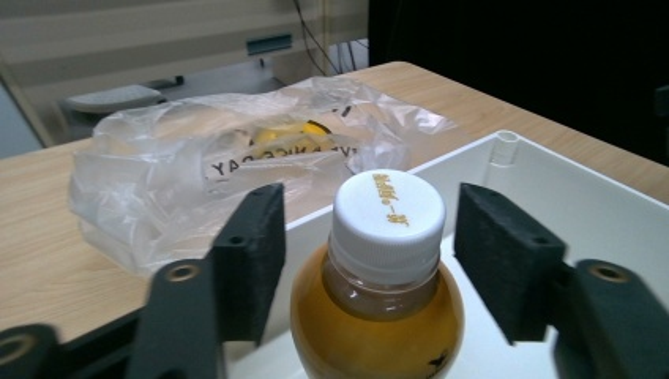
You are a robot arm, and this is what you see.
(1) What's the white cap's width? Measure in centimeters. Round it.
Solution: Looks like 2 centimeters.
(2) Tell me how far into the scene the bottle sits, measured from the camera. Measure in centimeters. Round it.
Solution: I'd estimate 8 centimeters.
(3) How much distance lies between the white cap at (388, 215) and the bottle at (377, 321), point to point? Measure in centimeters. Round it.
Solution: Best guess: 3 centimeters.
